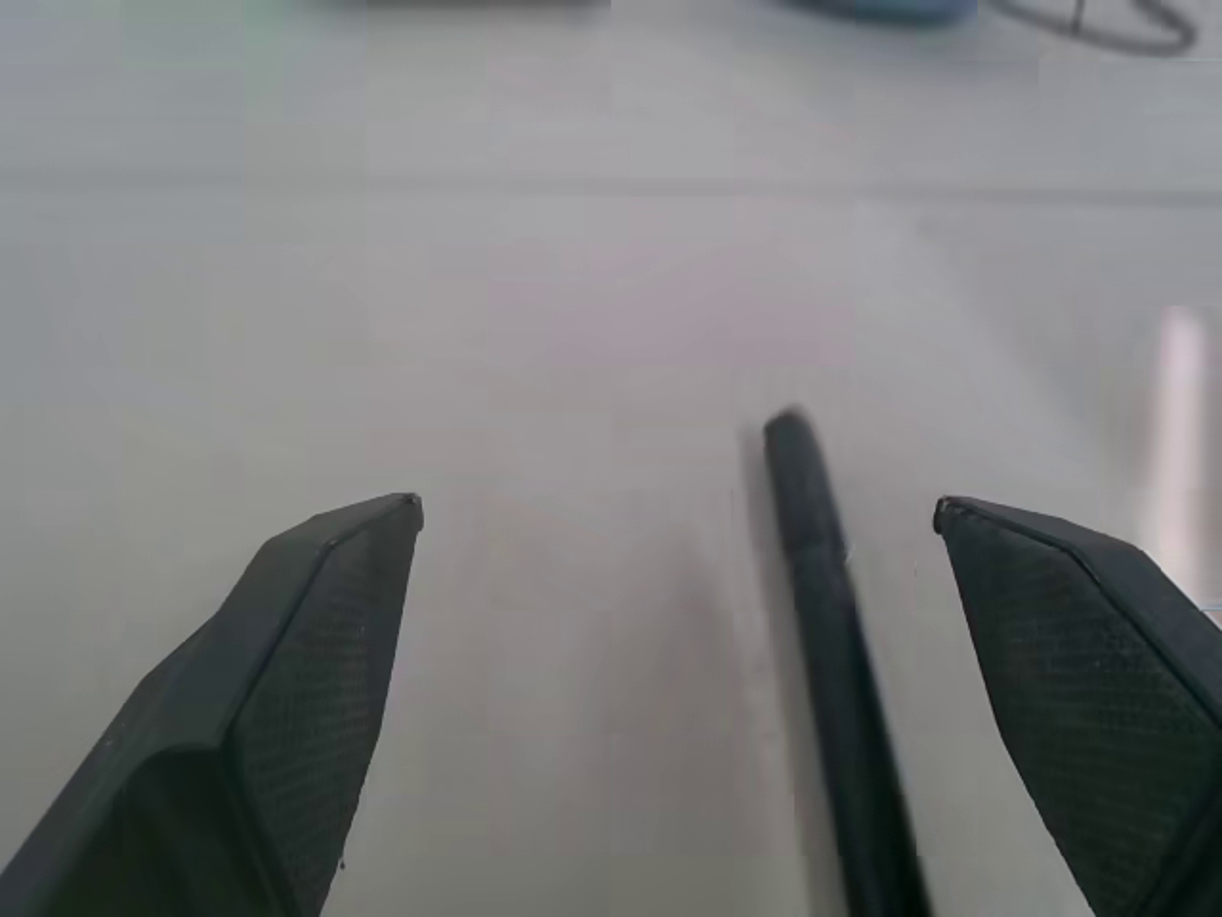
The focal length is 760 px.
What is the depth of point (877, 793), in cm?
10.9
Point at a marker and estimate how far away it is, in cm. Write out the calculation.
Location: (821, 610)
Opposite edges: (806, 672), (870, 659)
Size in pixels = sqrt((870 - 806)^2 + (672 - 659)^2) = 65 px
Physical size: about 1.1 cm
Depth = focal length * physical size / size in pixels = 760 * 1.1 / 65 = 12.9 cm
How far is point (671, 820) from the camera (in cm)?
10.2
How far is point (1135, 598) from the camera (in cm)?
6.6
